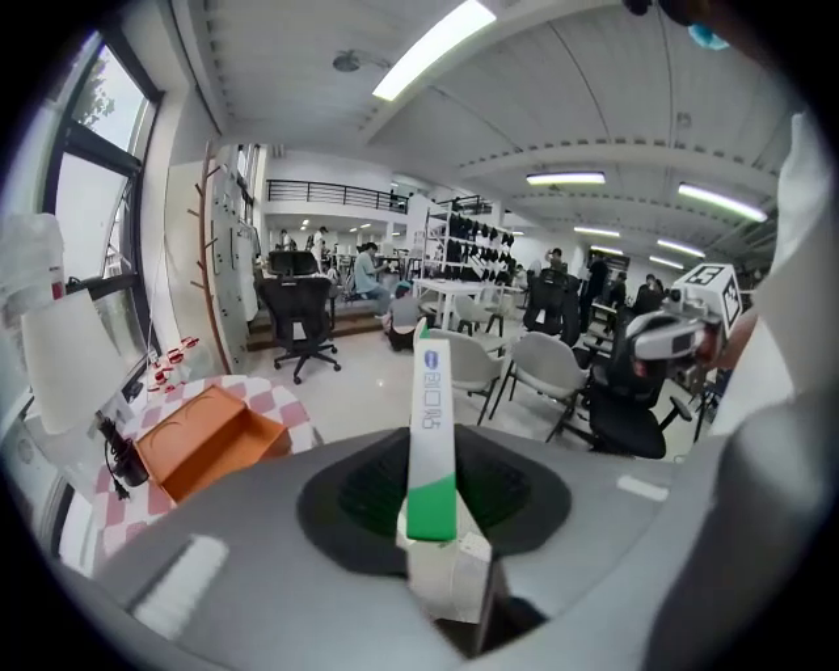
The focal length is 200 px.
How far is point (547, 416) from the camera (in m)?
1.422
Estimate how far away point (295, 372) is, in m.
1.511
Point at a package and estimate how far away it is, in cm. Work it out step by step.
Pixel: (431, 433)
Edge pixels: (410, 433), (454, 433)
Span in the image = 454 - 410 = 44 px
True span ≈ 2.2 cm
Depth = focal length * true span / span in the image = 200 * 2.2 / 44 = 10.0 cm
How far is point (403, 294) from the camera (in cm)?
218.6
